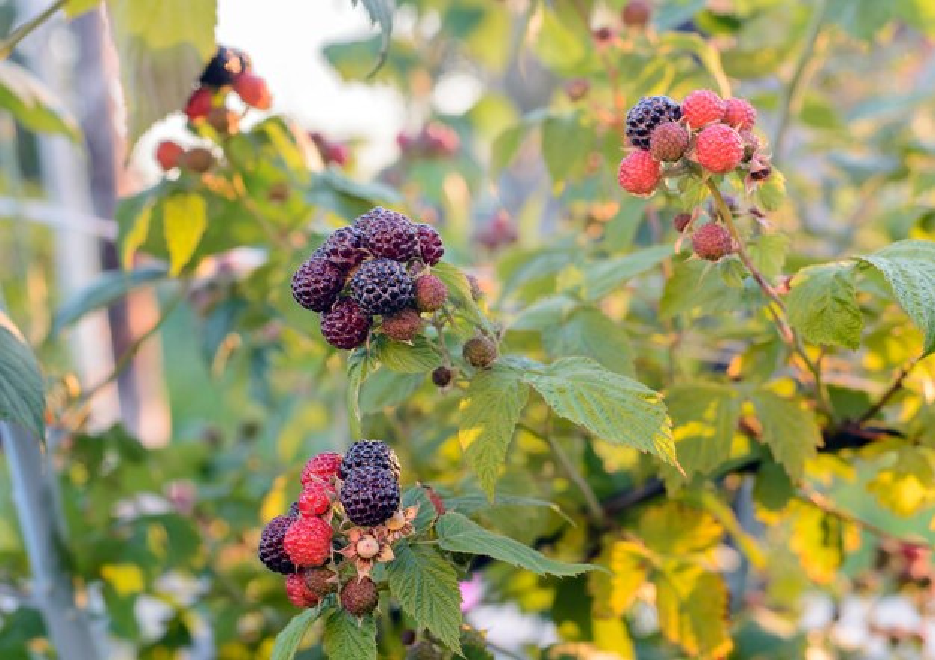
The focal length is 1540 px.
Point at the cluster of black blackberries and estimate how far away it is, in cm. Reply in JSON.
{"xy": [372, 278], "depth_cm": 33.3}
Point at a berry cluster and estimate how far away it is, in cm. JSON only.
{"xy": [339, 527], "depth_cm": 34.4}
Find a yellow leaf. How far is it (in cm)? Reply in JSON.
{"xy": [182, 227], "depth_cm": 48.3}
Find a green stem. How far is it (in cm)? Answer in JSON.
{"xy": [775, 302], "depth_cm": 38.6}
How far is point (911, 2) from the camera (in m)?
0.56
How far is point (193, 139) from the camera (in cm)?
48.5
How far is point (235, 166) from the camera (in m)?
0.48
